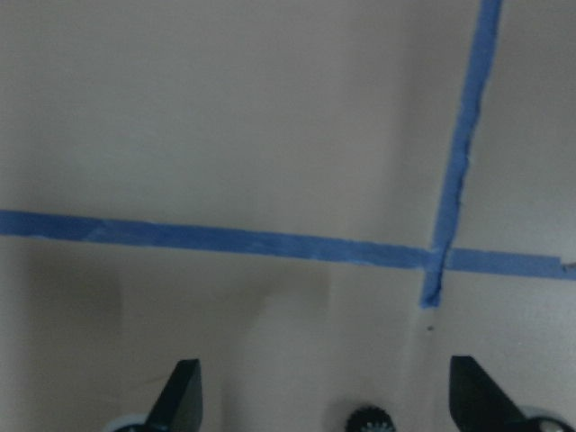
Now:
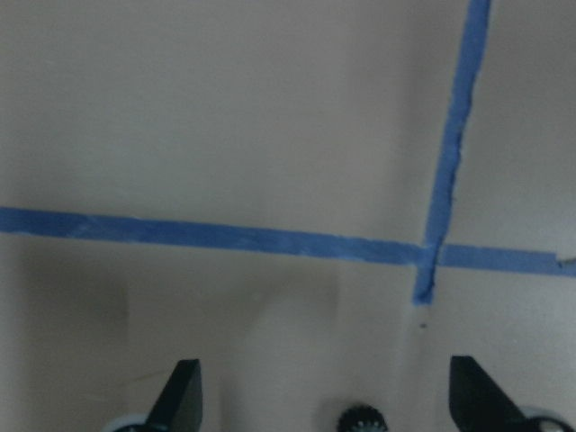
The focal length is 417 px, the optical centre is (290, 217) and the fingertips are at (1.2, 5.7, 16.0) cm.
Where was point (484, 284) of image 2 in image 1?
[490, 288]
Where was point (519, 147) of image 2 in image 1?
[526, 156]
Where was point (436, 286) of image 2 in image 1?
[443, 290]
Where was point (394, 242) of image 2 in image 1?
[402, 246]
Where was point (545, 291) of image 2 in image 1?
[550, 294]
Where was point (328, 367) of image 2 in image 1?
[336, 370]
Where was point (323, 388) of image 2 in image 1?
[331, 390]
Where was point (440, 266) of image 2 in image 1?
[447, 270]
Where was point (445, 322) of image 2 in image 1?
[451, 325]
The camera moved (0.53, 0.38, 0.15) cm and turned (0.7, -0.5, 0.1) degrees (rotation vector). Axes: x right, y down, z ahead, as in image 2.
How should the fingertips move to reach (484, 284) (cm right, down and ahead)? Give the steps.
Same point in image 1: (490, 288)
Lens distortion: small
Without the rotation = (490, 288) rotated by (-0.7, 0.5, -0.1) degrees = (495, 293)
Disparity in x = 495 - 484 = 11 px
Pixels from centre = 495 - 290 = 205 px
Depth = (focal length * move right - pixels from centre * move ahead) / disparity = (417 * 0.53 - 205 * 0.15) / 11 = (221.01 - 30.75) / 11 = 190.26 / 11 = 17.3 cm
Right of the camera = (x - centre x) * depth / focal length = (484 - 290) * 17.3 / 417 = 8.0 cm
Down from the camera = (y - centre y) * depth / focal length = (284 - 217) * 17.3 / 417 = 2.8 cm
Offset = (right, down, depth) - fingertips = (8.0, 2.8, 17.3) - (1.2, 5.7, 16.0) = (6.8, -2.9, 1.3) cm
Is that point where the fingertips would close? no
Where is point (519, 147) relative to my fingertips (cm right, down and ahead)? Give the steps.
Same point in image 1: (526, 156)
Lens distortion: small, but the point shifts too little to triangulate reliably
Estimated depth: about 15.5 cm
Right of the camera = (x - centre x) * depth / focal length = (519 - 290) * 15.5 / 417 = 8.5 cm
Down from the camera = (y - centre y) * depth / focal length = (147 - 217) * 15.5 / 417 = -2.6 cm
Offset = (right, down, depth) - fingertips = (8.5, -2.6, 15.5) - (1.2, 5.7, 16.0) = (7.3, -8.3, -0.5) cm
Is that point where the fingertips would close? no
